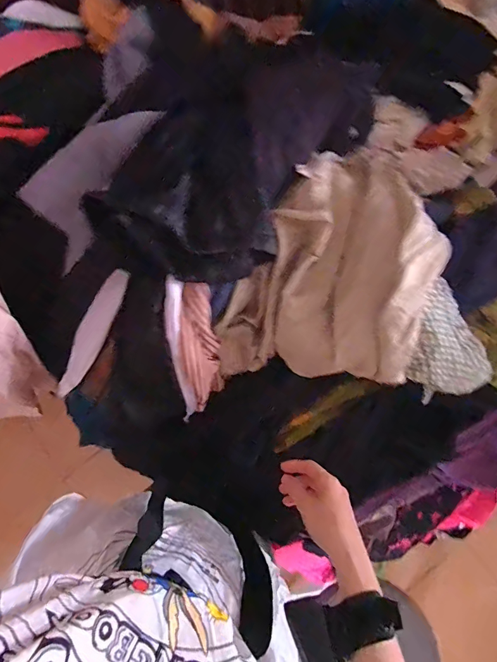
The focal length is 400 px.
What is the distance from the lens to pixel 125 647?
250mm

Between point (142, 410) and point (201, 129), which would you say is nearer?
point (201, 129)

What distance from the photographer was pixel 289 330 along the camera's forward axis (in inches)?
21.58

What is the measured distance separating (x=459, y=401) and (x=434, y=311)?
27.6 cm

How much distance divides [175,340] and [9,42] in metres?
0.57

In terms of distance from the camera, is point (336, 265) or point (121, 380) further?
point (121, 380)

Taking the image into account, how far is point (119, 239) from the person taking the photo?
0.52 m

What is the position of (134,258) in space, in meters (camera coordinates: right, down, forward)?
(-0.151, -0.096, 0.533)

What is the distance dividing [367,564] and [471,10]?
1032 mm

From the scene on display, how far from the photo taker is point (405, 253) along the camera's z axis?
50.0 cm

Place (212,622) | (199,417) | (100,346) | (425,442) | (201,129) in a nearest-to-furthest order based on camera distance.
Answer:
(212,622)
(201,129)
(100,346)
(199,417)
(425,442)

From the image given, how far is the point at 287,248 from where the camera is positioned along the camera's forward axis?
1.731 ft

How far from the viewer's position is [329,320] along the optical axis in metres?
0.53

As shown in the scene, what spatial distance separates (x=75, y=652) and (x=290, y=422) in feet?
1.51

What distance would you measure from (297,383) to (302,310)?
155 millimetres

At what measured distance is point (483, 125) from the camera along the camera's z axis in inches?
40.88

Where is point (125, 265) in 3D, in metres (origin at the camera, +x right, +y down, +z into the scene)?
(-0.167, -0.089, 0.543)

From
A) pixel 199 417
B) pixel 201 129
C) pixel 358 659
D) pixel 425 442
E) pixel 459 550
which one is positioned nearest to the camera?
pixel 358 659

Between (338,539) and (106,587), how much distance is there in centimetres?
22.4

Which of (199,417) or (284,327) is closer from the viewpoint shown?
(284,327)

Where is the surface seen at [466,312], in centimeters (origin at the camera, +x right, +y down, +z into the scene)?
(36.3, -3.2, 67.6)

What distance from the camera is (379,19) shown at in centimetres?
80.5

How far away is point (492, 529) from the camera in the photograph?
4.417 feet
